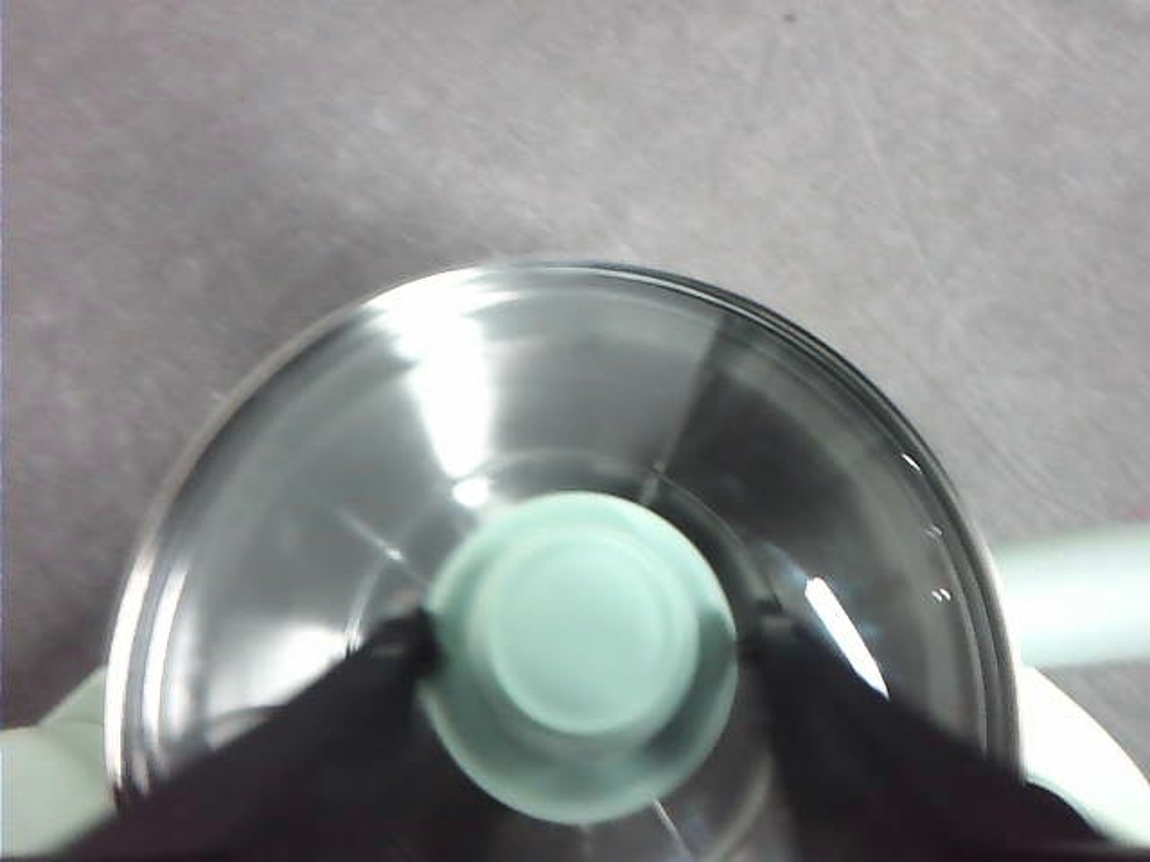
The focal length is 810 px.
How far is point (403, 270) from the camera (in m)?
0.33
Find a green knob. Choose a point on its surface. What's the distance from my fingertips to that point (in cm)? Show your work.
Where the fingertips would meet: at (595, 627), depth ≈ 12.3 cm
Green knob: at (586, 658), depth ≈ 11.4 cm
Ahead = object depth - fingertip depth = 11.4 - 12.3 = -0.9 cm
Right of the fingertips ≈ -0.1 cm
Down from the fingertips ≈ 0.2 cm
Distance = sqrt(ahead^2 + right^2 + down^2) = sqrt((-0.9)^2 + (-0.1)^2 + 0.2^2) = 0.9 cm
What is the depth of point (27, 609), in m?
0.28
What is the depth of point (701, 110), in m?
0.36
